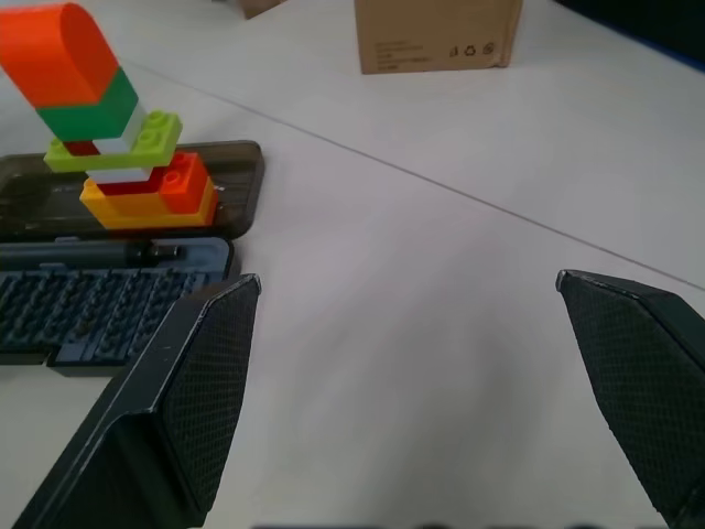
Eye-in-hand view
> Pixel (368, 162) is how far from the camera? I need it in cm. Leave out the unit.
30.4
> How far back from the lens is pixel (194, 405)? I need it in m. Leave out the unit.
0.066
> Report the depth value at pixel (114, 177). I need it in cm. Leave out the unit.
23.1
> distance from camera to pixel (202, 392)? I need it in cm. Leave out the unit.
6.8
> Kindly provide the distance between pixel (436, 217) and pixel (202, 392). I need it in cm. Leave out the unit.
21.8
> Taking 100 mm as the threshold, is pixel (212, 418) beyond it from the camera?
no
